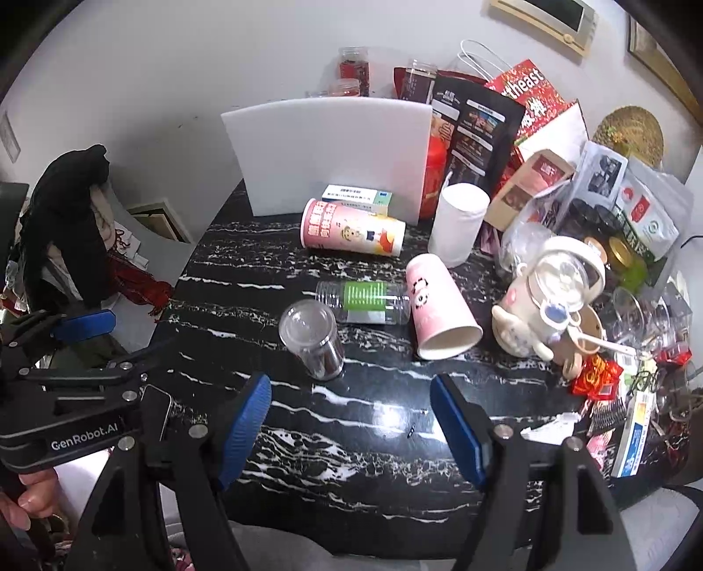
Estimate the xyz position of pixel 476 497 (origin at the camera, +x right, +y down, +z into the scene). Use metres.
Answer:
(0.166, 0.255, 0.258)

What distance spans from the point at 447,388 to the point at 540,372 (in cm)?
35.1

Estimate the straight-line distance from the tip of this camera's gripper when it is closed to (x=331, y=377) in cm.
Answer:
23.6

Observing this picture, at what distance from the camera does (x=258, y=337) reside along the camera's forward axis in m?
0.402

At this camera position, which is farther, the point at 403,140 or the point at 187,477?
the point at 403,140

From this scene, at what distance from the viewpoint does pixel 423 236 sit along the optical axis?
0.487m

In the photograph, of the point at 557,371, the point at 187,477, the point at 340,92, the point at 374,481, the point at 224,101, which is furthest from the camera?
the point at 224,101

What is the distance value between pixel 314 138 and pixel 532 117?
0.407m

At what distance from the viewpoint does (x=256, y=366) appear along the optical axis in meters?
0.377

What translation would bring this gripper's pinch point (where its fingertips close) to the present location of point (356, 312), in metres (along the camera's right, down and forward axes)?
(0.008, -0.025, 0.233)

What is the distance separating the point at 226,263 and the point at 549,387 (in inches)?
24.22

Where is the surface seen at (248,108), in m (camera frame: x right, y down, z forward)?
(-0.165, -0.318, 0.333)

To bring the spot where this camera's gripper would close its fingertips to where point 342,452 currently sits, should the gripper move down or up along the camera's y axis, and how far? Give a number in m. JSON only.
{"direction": "down", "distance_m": 0.154}

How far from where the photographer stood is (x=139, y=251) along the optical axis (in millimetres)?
785

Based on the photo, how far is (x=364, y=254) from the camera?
0.471 meters

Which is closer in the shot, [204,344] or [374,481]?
[374,481]

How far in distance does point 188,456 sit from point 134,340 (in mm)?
969

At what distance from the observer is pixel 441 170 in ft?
1.359

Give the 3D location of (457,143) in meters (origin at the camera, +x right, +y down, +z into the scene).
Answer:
(0.192, -0.286, 0.393)

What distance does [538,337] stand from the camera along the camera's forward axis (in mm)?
269

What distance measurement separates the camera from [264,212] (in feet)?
1.778

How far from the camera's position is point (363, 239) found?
42.1 cm

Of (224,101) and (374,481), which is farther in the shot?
(224,101)

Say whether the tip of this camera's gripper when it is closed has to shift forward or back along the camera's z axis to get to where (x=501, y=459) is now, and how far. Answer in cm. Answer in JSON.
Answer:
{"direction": "back", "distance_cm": 6.5}

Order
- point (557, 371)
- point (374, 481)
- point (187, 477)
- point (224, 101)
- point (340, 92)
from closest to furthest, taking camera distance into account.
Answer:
point (187, 477), point (374, 481), point (557, 371), point (340, 92), point (224, 101)

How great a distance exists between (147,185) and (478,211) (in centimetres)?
110.4

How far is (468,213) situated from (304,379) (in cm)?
32.9
